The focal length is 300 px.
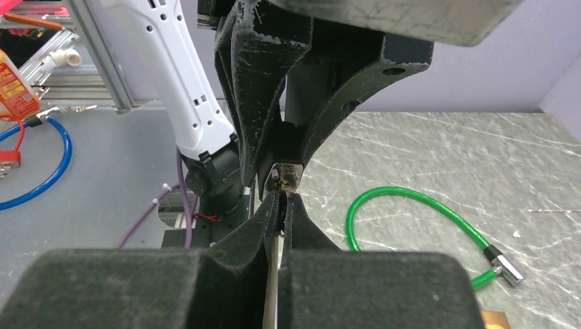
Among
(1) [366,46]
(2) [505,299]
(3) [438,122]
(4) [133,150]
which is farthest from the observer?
(3) [438,122]

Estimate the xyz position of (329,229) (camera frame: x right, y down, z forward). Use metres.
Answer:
(0.055, 0.108, 0.480)

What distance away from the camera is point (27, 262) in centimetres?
42.4

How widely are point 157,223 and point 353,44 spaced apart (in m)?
0.455

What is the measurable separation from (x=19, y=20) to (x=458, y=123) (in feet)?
4.045

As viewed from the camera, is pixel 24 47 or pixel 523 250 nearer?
pixel 523 250

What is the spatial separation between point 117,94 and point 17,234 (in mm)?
321

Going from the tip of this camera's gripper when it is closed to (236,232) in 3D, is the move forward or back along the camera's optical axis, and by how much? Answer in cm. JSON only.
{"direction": "back", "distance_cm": 5.5}

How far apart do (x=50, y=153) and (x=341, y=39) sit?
66.2 centimetres

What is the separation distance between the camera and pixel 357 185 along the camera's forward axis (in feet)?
1.789

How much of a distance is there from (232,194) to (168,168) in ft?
0.560

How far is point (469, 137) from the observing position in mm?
647

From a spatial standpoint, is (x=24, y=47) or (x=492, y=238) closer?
(x=492, y=238)

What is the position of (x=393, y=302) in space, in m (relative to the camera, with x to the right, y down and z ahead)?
(0.010, 0.014, 0.030)

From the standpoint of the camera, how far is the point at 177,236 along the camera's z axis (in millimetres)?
455

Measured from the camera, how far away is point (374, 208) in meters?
0.512

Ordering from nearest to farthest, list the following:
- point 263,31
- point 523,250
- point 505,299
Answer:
point 263,31
point 505,299
point 523,250

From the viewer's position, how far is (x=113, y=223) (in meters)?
0.470

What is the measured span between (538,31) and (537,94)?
0.607 feet

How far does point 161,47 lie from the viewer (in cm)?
30.3

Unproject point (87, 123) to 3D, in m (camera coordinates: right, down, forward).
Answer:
(-0.444, -0.084, 0.627)

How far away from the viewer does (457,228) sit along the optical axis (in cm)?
49.0

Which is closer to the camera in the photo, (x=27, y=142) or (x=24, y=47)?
(x=27, y=142)

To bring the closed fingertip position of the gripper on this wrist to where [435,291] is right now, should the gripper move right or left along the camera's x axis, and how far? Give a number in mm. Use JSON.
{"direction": "right", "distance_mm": 20}

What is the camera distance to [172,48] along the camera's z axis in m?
0.309

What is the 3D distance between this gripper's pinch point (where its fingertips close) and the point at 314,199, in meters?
0.376

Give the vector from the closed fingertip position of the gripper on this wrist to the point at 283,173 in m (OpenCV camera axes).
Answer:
(0.000, -0.014, -0.004)
